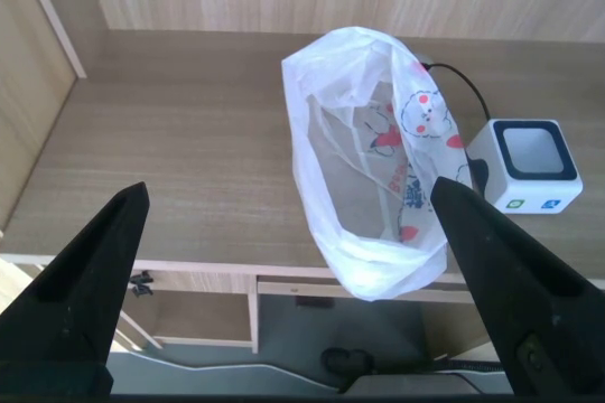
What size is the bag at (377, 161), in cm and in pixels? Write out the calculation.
Physical span ~ 33.9 cm
Edge pixels: (338, 29), (416, 288)
Span in pixels = sqrt((416 - 338)**2 + (288 - 29)**2) = 270 px
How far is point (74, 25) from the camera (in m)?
0.58
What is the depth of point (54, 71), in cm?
56.6
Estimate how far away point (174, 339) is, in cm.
100.3
